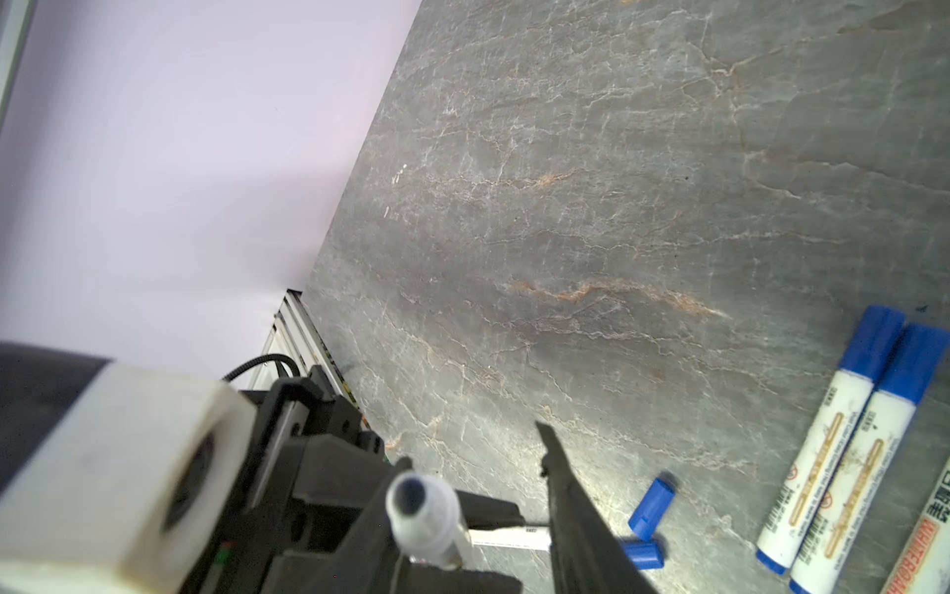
Lining up with the loose caps near (652, 501) — what's the left/right and up/down move for the gripper?
A. 110 millimetres right, 121 millimetres down
B. 110 millimetres left, 121 millimetres up
C. 110 millimetres right, 121 millimetres up
D. 110 millimetres left, 121 millimetres down
Answer: A.
Distance from the jaw tips to the loose caps near (652, 501) along the approach axis?
A. 19 millimetres
B. 10 millimetres
C. 68 millimetres
D. 36 millimetres
Answer: C.
